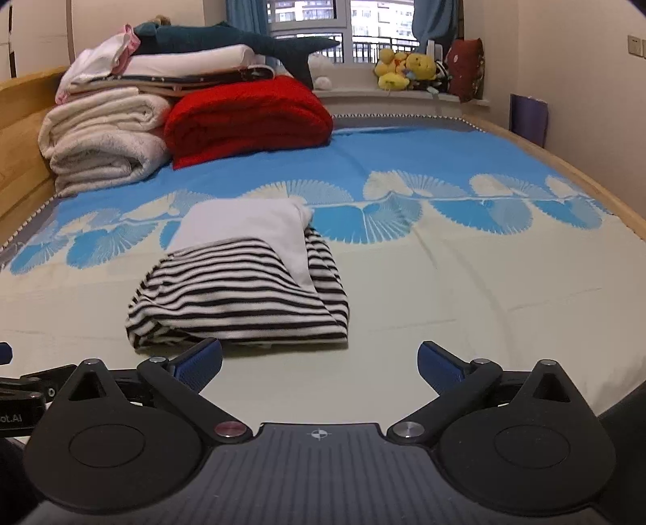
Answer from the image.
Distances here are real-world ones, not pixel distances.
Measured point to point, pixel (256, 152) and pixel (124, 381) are 100 cm apart.
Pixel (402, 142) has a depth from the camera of 96 cm.
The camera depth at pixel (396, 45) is 168 cm.
